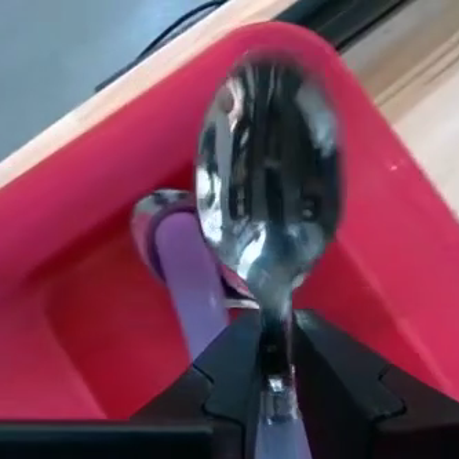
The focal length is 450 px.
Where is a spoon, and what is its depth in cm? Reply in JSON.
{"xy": [266, 167], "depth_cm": 8.5}
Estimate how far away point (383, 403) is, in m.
0.06
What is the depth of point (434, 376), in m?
0.16
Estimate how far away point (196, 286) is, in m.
0.15
